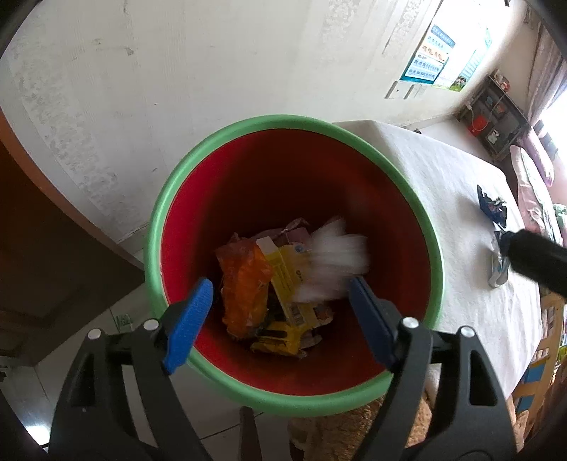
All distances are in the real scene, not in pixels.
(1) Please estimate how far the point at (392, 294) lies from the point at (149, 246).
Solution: 22.2 centimeters
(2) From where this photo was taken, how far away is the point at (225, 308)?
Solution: 23.6 centimeters
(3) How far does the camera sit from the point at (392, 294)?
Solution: 19.6 centimeters
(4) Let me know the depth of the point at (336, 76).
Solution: 43.8 centimeters
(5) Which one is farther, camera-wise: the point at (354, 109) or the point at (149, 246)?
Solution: the point at (354, 109)
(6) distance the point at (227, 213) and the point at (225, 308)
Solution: 11.5 centimeters
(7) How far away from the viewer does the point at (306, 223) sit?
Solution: 31.9 centimeters
